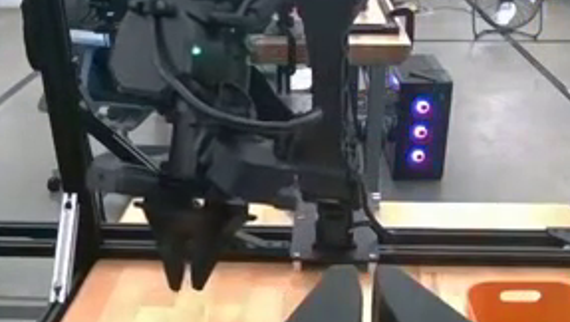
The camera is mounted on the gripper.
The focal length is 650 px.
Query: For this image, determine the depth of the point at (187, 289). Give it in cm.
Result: ~85.0 centimetres.
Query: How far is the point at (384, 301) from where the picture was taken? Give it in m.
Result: ~0.093 metres.
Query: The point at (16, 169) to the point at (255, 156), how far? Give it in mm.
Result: ~2751 millimetres.
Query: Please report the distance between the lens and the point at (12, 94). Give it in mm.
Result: ~3929 millimetres.
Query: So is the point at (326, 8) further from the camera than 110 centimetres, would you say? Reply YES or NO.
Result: NO.
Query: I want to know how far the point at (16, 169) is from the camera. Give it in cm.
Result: ~299.6 centimetres.
